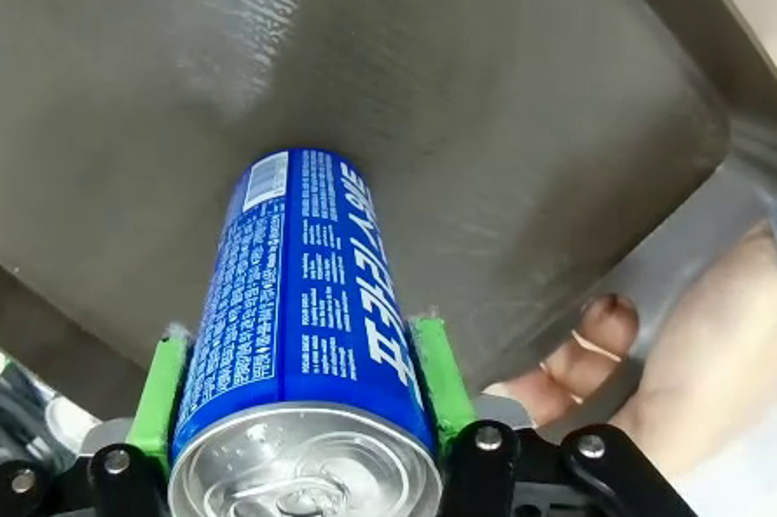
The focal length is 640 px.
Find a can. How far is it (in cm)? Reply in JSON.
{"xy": [306, 481], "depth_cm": 10.2}
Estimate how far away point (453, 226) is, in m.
0.244
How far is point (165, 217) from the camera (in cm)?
24.2
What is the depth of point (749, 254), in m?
0.189
